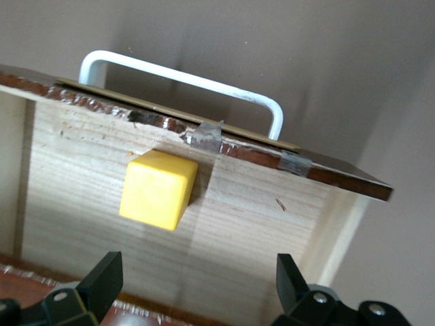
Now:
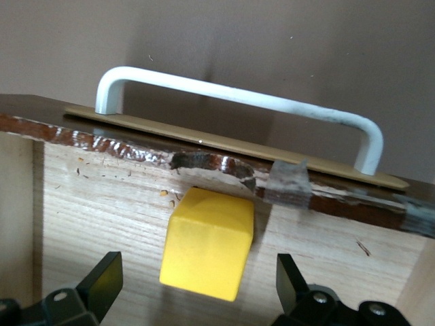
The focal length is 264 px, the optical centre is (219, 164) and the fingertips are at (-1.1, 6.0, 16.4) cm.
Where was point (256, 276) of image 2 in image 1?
[200, 226]
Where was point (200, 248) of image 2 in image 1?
[150, 187]
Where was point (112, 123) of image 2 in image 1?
[91, 91]
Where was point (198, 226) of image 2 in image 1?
[149, 170]
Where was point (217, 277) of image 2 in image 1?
[161, 210]
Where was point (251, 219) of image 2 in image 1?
[193, 173]
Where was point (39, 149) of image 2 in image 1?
[30, 113]
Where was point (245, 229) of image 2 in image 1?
[183, 174]
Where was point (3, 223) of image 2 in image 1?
out of view
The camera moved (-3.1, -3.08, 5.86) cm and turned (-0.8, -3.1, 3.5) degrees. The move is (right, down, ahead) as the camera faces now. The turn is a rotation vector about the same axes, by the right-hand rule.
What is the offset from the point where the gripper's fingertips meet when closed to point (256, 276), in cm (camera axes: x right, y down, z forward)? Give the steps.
Match in image 1: (200, 226)
Lens distortion: small
Without the rotation = (200, 226) rotated by (0.8, 3.1, -3.5) degrees = (218, 223)
Parallax in y = 223 − 276 = -53 px
Pixels from centre = 223 − 164 = 59 px
Depth = (focal length × move down − pixels from centre × move ahead) / parallax = (264 × (-3.08) − 59 × 5.86) / (-53) = (-813.12 − 345.74) / (-53) = -1158.86 / (-53) = 21.9 cm
Right of the camera = (x − centre x) × depth / focal length = (256 − 219) × 21.9 / 264 = 3.1 cm
Down from the camera = (y − centre y) × depth / focal length = (276 − 164) × 21.9 / 264 = 9.3 cm
Offset = (right, down, depth) − fingertips = (3.1, 9.3, 21.9) − (-1.1, 6.0, 16.4) = (4.2, 3.3, 5.5) cm
Is that point where the fingertips would close? no
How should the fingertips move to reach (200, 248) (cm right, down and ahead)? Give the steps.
Match in image 1: (150, 187)
Lens distortion: small
Without the rotation = (150, 187) rotated by (0.8, 3.1, -3.5) degrees = (167, 187)
Parallax in y = 187 − 248 = -61 px
Pixels from centre = 187 − 164 = 23 px
Depth = (focal length × move down − pixels from centre × move ahead) / parallax = (264 × (-3.08) − 23 × 5.86) / (-61) = (-813.12 − 134.78) / (-61) = -947.9 / (-61) = 15.5 cm
Right of the camera = (x − centre x) × depth / focal length = (200 − 219) × 15.5 / 264 = -1.1 cm
Down from the camera = (y − centre y) × depth / focal length = (248 − 164) × 15.5 / 264 = 4.9 cm
Offset = (right, down, depth) − fingertips = (-1.1, 4.9, 15.5) − (-1.1, 6.0, 16.4) = (0.0, -1.1, -0.9) cm
Is that point where the fingertips would close? maybe
